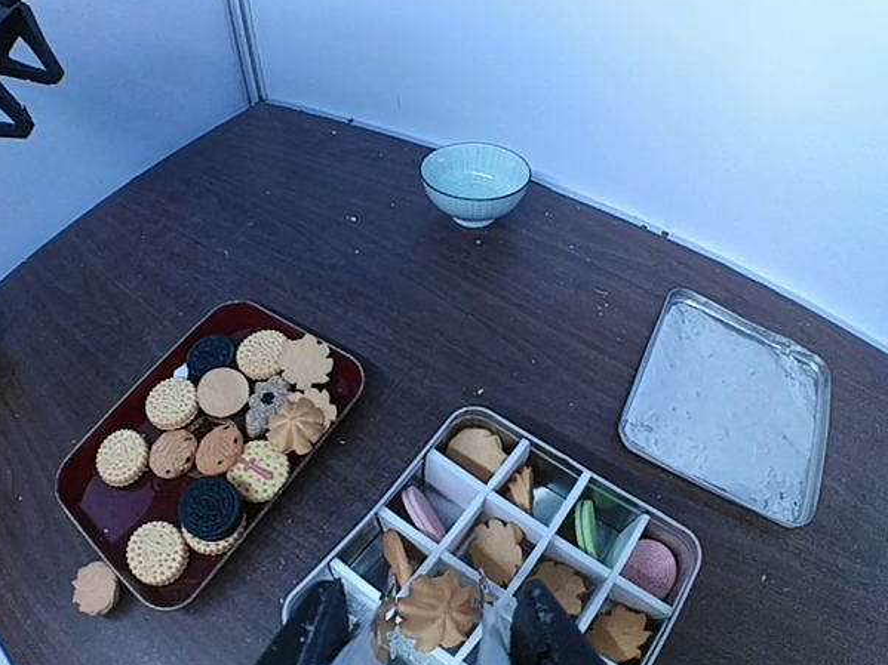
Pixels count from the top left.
To keep a napkin apart from the brown cookie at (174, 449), which side of the photo, right or left, should it be placed on? -> Right
Would a gripper starting at the right edge of the image have less or more risk of hitting the brown cookie than one at the left edge? -> Less
With col = int(2 * x / width), which index would the dark red tray at (105, 514) get, column 1 or column 0? -> Column 0
If you covered the half of the photo that doesn't show the part of the dark red tray at (105, 514), which half would stay visible, right or left? -> Left
